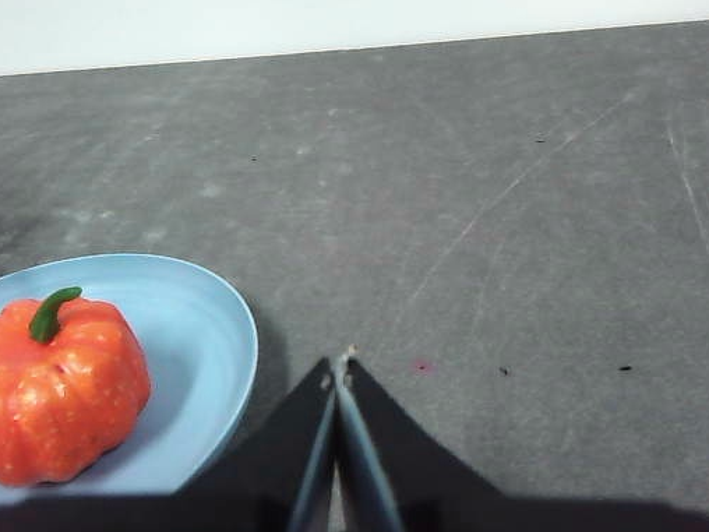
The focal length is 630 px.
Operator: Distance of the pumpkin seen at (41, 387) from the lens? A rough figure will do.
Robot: Approx. 23 centimeters.
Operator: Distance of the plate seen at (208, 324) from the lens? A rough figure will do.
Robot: Approx. 33 centimeters.
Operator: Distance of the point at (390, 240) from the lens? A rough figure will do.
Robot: Approx. 39 centimeters.
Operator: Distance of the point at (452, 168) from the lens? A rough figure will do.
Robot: Approx. 46 centimeters.
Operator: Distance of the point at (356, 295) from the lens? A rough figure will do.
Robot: Approx. 35 centimeters.
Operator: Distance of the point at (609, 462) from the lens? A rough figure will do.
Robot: Approx. 25 centimeters.
